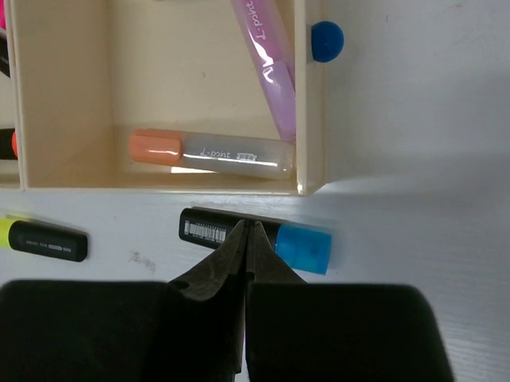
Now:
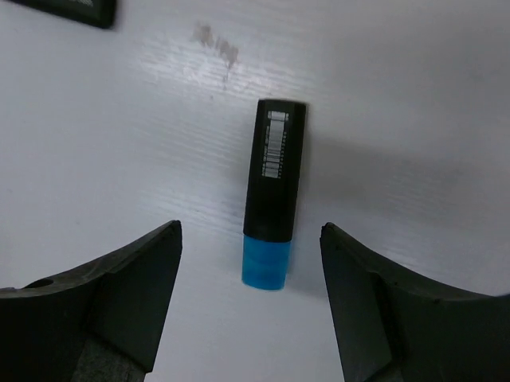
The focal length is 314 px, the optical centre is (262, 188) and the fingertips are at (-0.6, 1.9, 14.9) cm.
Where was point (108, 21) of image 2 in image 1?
[83, 257]
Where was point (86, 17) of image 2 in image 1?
[68, 258]
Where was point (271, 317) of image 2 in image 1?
out of view
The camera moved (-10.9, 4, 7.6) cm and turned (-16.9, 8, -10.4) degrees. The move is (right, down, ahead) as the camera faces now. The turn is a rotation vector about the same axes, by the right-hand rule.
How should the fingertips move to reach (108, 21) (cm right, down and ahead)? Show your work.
Match in image 1: (83, 257)
Lens distortion: small
Without the rotation = (83, 257) rotated by (16.9, -8, 10.4) degrees = (19, 125)
Parallax in y = 125 − 21 = 104 px
Pixels from centre = 125 − 188 = -63 px
Depth = (focal length × move down − pixels from centre × move ahead) ÷ parallax = (314 × 4 − (-63) × 7.6) ÷ 104 = (1256 − (-478.8)) ÷ 104 = 1734.8 ÷ 104 = 16.7 cm
Right of the camera ≈ -8.3 cm
Down from the camera ≈ -9.1 cm
From the fingertips = (right, down, depth) − fingertips = (-8.3, -9.1, 16.7) − (-0.6, 1.9, 14.9) = (-7.7, -11.0, 1.8) cm
If I closed now, would that point be between the fingertips? no
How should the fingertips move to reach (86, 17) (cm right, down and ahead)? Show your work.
Match in image 1: (68, 258)
Lens distortion: small
Without the rotation = (68, 258) rotated by (16.9, -8, 10.4) degrees = (1, 123)
Parallax in y = 123 − 17 = 106 px
Pixels from centre = 123 − 188 = -65 px
Depth = (focal length × move down − pixels from centre × move ahead) ÷ parallax = (314 × 4 − (-65) × 7.6) ÷ 106 = (1256 − (-494)) ÷ 106 = 1750 ÷ 106 = 16.5 cm
Right of the camera ≈ -9.4 cm
Down from the camera ≈ -9.2 cm
From the fingertips = (right, down, depth) − fingertips = (-9.4, -9.2, 16.5) − (-0.6, 1.9, 14.9) = (-8.8, -11.1, 1.6) cm
If I closed now, would that point be between the fingertips? no
